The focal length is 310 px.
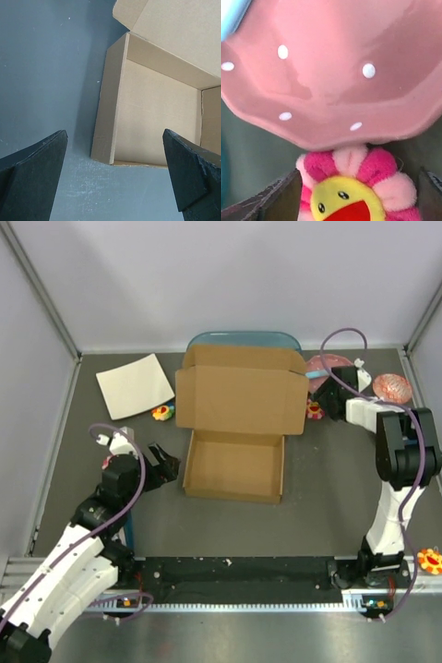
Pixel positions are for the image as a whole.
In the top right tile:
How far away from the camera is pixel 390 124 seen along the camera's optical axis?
13.1 cm

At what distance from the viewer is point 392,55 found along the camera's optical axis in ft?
0.450

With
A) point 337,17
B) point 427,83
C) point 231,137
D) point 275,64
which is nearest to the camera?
point 427,83

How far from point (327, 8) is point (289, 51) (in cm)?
3.0

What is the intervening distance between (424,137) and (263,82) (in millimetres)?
90

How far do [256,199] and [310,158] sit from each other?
1.94 inches

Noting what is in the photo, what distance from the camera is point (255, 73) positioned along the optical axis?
0.178 meters

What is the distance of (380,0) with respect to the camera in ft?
0.452

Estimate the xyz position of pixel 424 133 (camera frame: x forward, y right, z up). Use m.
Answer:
(0.142, 0.043, -0.011)

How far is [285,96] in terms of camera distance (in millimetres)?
169

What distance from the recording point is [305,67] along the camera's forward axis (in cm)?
16.2

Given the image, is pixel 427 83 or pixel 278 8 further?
pixel 278 8

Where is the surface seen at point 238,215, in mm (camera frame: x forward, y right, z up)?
(92, -27, -31)

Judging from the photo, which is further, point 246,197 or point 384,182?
point 246,197

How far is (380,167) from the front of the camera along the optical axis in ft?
0.458

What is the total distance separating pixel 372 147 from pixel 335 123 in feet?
0.072

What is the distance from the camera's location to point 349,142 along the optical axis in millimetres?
140
